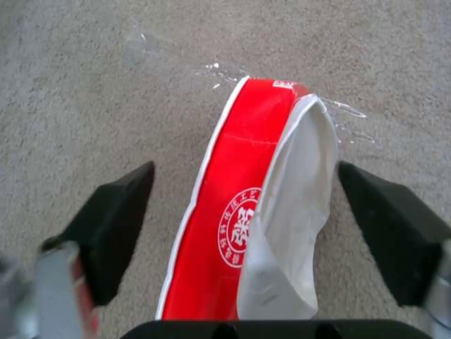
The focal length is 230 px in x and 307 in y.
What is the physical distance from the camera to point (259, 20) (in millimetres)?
217

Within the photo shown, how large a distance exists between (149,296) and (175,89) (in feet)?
0.431

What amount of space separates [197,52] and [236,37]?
0.039 metres

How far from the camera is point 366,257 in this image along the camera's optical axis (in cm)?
15.0

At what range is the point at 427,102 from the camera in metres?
0.177

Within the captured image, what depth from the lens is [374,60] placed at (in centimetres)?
19.3

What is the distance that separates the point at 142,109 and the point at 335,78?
16.9 centimetres

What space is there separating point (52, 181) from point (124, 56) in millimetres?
108

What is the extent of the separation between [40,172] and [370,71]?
0.292m

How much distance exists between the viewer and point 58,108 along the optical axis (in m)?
0.216

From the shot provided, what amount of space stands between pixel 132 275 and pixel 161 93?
4.67 inches

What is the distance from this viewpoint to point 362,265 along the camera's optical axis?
0.149 meters

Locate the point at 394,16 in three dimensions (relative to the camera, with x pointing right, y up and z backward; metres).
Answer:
(0.154, 0.105, -0.206)

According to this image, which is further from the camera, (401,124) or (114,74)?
(114,74)

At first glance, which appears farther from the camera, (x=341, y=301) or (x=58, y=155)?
(x=58, y=155)

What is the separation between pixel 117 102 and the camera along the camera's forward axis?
0.695 feet

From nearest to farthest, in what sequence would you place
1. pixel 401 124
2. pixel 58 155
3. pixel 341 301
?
pixel 341 301 < pixel 401 124 < pixel 58 155

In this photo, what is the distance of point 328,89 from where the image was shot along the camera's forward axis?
189 mm

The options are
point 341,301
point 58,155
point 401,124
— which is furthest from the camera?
point 58,155

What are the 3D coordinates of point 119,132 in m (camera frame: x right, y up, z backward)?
(-0.094, 0.026, -0.203)

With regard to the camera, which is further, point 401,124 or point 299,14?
point 299,14

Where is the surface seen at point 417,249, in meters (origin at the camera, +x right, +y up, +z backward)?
(0.063, -0.019, -0.074)

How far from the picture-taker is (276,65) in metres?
0.201
